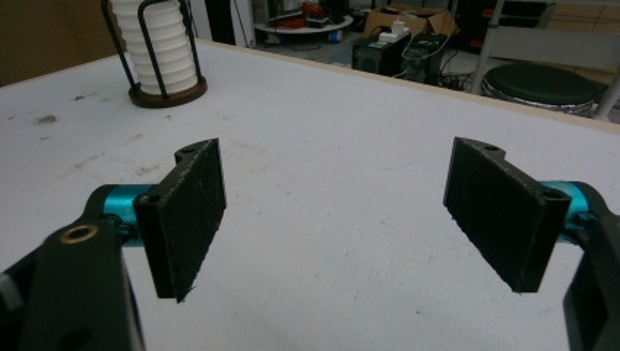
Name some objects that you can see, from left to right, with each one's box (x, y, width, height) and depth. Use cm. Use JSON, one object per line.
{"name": "cardboard box", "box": [0, 0, 116, 86], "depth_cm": 85.8}
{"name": "white round shelf", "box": [254, 16, 98, 28], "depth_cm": 320.6}
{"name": "black electronic device", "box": [306, 18, 24, 10], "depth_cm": 324.9}
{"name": "black electronic device", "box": [351, 34, 60, 42], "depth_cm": 169.6}
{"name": "cardboard box", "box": [364, 4, 94, 33], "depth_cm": 234.6}
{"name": "white power strip", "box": [379, 28, 30, 14], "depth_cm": 176.4}
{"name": "black electronic device", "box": [401, 34, 46, 51], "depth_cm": 168.1}
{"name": "black round stool", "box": [481, 63, 117, 53], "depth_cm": 97.0}

